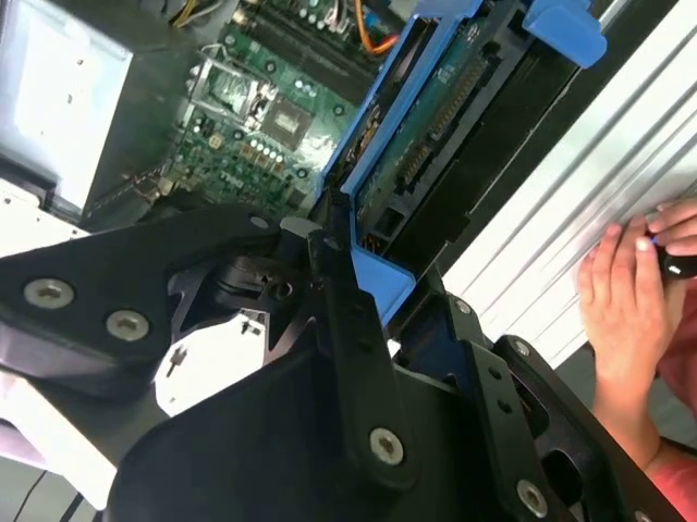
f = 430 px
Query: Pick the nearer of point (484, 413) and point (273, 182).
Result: Point (484, 413).
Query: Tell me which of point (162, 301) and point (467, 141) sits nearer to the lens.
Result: Point (162, 301).
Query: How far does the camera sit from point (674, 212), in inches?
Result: Around 16.9 in.
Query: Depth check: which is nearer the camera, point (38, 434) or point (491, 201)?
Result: Point (38, 434).
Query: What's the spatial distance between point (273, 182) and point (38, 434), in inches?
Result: Around 16.2 in.
